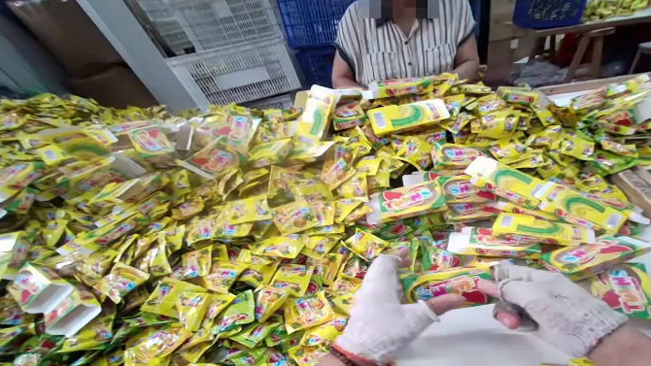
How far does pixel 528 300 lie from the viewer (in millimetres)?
217

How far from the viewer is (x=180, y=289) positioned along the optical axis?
1.352 ft

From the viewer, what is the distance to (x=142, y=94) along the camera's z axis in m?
2.67

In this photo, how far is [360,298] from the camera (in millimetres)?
275

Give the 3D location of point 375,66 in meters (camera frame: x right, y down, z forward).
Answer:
(0.178, -0.476, 1.165)

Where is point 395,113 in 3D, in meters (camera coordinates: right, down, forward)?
(0.117, -0.140, 0.538)

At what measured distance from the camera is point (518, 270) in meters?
0.26

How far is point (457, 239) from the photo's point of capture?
41.3cm

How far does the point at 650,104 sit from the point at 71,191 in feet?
3.70

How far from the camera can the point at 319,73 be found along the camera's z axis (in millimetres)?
2433

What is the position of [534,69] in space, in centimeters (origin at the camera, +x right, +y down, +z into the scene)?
(181.6, -126.4, 283.9)

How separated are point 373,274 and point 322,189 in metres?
0.26

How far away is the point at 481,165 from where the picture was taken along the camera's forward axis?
45.4cm

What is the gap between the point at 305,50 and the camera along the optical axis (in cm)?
213.8
